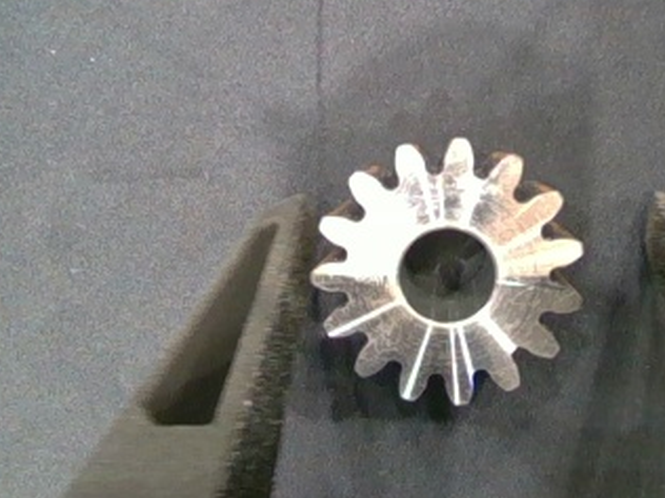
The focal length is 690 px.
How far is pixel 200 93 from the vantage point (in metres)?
0.130

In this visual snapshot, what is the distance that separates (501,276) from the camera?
10.1 centimetres

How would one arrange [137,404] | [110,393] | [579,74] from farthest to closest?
[110,393] → [579,74] → [137,404]

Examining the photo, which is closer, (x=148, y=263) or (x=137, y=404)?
(x=137, y=404)

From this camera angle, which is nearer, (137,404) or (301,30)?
(137,404)

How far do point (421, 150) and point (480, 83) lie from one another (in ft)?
0.053

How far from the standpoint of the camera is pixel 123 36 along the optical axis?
131 millimetres

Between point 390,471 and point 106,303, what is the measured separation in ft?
0.214

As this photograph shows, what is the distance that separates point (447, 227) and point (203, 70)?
0.057 metres

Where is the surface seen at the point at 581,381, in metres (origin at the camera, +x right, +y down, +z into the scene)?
(0.048, 0.026, 0.127)

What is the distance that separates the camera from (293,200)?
4.63 inches

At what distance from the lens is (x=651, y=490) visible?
0.421 feet

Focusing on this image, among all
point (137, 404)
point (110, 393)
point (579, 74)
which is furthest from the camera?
point (110, 393)

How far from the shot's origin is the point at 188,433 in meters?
0.077

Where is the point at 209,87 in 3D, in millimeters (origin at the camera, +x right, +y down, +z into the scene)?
(-22, -30, 130)

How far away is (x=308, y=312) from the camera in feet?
0.432

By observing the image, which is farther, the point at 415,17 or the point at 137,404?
the point at 415,17

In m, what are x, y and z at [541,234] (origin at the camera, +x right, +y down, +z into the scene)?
(0.032, -0.002, 0.102)

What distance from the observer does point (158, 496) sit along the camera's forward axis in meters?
0.070

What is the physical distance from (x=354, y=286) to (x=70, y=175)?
6.5 cm

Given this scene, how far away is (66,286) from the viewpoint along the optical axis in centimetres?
14.1

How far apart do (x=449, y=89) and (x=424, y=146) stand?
0.011m
